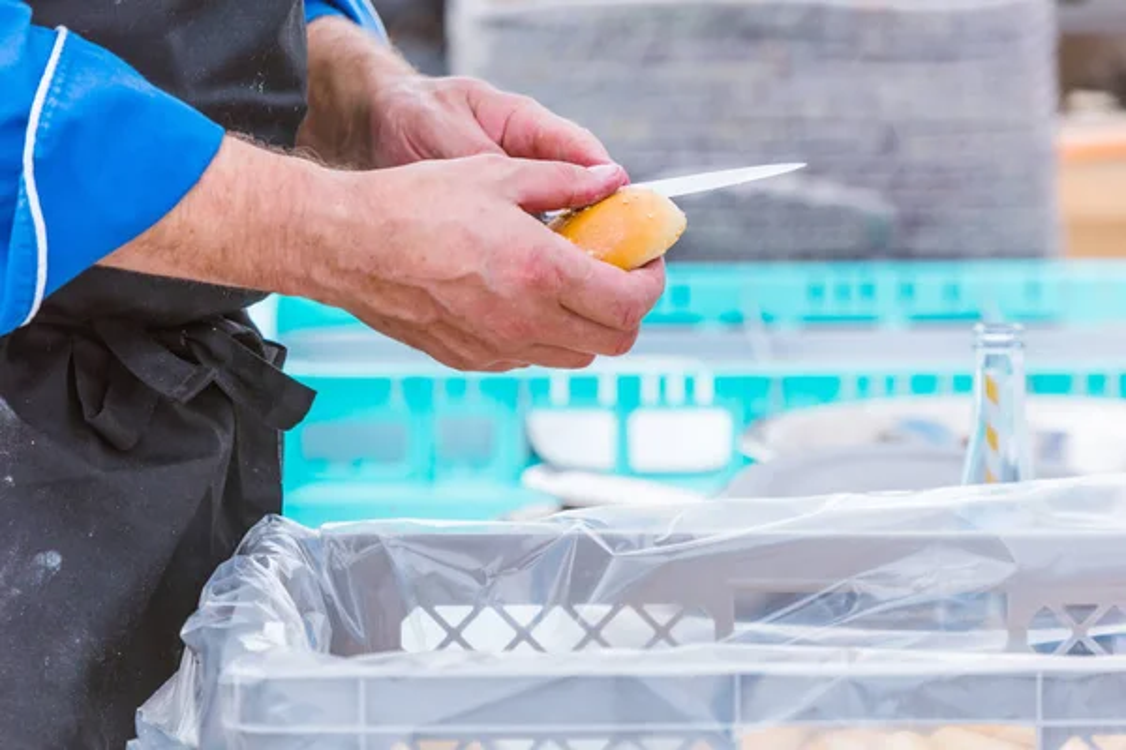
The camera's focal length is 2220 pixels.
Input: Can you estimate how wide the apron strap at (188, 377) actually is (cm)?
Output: 3.1cm
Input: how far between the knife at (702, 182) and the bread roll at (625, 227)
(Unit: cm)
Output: 3.7cm
